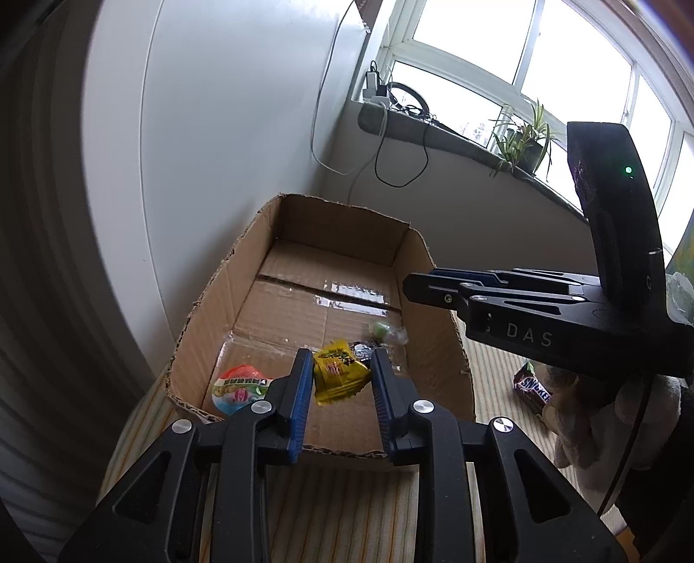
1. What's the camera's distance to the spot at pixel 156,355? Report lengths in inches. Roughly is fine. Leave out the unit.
6
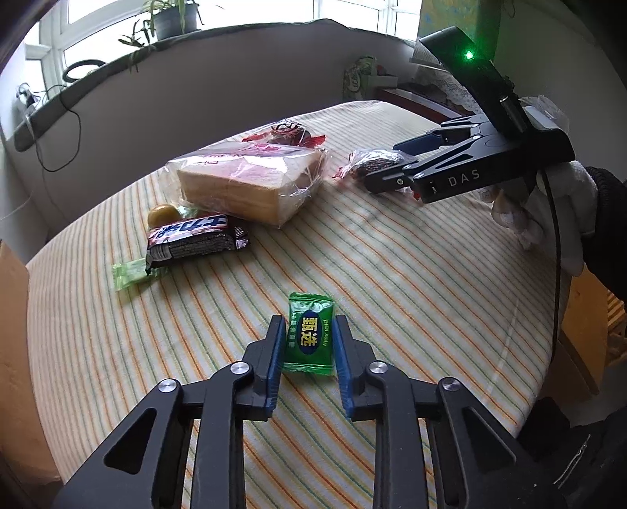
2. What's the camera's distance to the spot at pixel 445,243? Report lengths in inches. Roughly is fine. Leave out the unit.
7
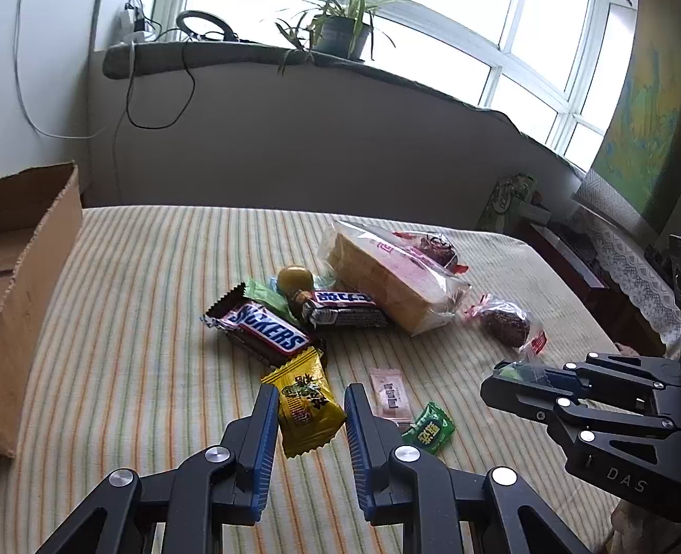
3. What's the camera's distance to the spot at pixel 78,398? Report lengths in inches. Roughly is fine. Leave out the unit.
5
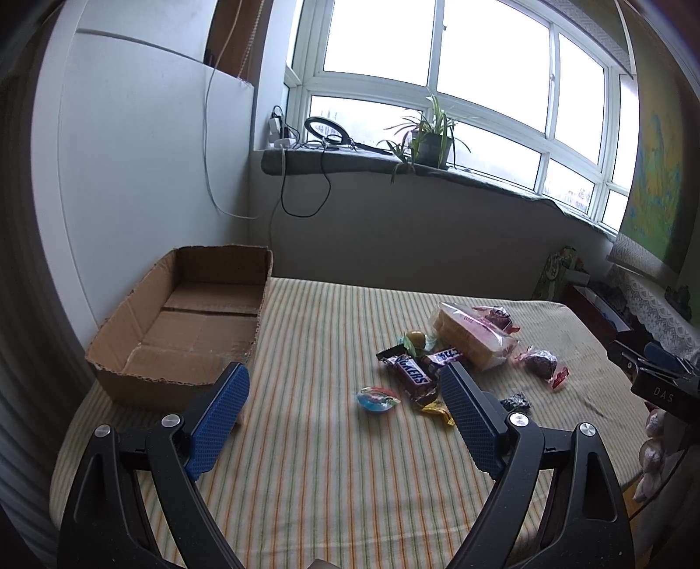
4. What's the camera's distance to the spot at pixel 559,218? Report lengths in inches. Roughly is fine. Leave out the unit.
29
